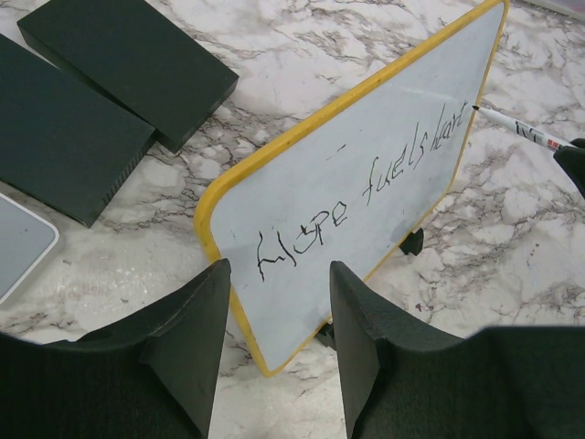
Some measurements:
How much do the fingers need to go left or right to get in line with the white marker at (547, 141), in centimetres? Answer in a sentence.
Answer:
Measured left/right from the fingertips, the white marker at (547, 141) sits 21.1 cm to the right.
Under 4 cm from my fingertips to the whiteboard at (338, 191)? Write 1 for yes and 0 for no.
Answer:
0
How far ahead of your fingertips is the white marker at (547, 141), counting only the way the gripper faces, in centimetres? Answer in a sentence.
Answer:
Only counting the approach direction, the white marker at (547, 141) is forward of the fingertip plane by 15.4 cm.
